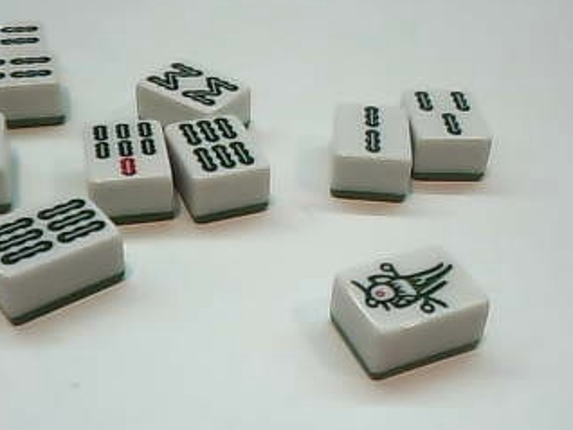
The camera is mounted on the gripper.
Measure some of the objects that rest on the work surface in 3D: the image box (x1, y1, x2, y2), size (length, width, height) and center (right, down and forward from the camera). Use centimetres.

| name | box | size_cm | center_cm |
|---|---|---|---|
| white mahjong tile | [330, 246, 488, 380] | [4.5, 3.2, 2.3] | [4.0, 3.5, 27.8] |

